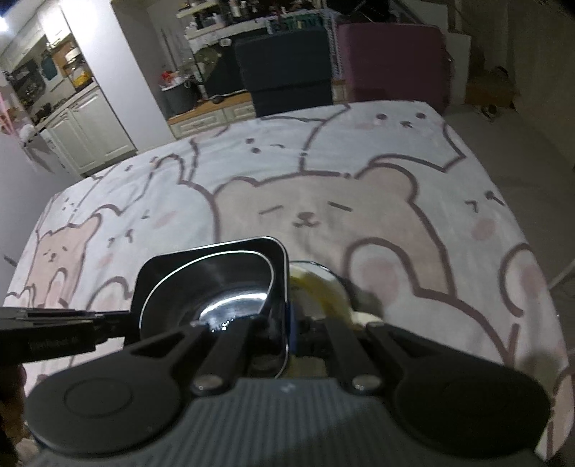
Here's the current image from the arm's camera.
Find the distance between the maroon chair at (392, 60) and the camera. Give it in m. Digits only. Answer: 1.406
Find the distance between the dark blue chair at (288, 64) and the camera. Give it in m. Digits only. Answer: 0.942
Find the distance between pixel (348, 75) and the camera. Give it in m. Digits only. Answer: 1.531
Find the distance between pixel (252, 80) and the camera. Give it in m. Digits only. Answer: 1.018
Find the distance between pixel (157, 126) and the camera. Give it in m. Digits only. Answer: 2.008
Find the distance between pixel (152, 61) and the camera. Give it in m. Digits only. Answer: 1.660
